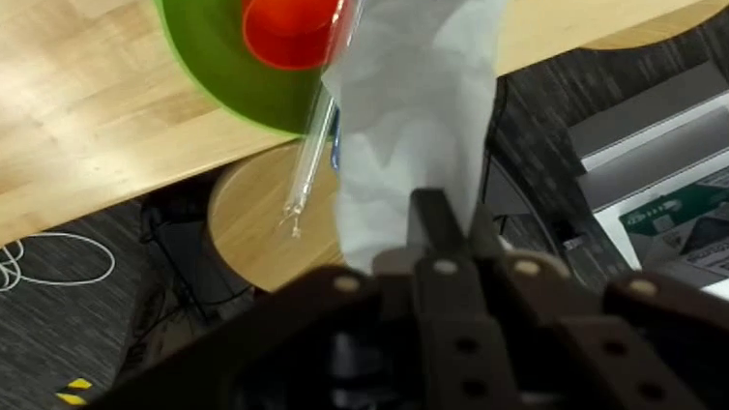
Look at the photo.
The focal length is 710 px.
1. For the bowl seen at 200,25 and the spot at 650,398, whose distance to the camera is larger? Tell me briefly.
It would be the bowl seen at 200,25.
2. Please verify whether the lens is less than 100 centimeters from the spot at 620,196. (yes/no)
no
3. is the spot at 359,224 more distant from the lens than the spot at 319,302
(yes/no)
yes
4. Can you see whether the spot at 96,77 or the spot at 446,182 is farther from the camera? Tell me briefly.
I'd go with the spot at 96,77.
5. What's the 3D distance the bowl seen at 200,25 to the spot at 359,224? Measure in centimetres. Tell me briefly.
The distance is about 31.9 centimeters.
6. What's the 3D distance the spot at 429,193 to the spot at 620,196? Measure in centimetres. Tell me briefly.
Somewhere around 151.4 centimeters.
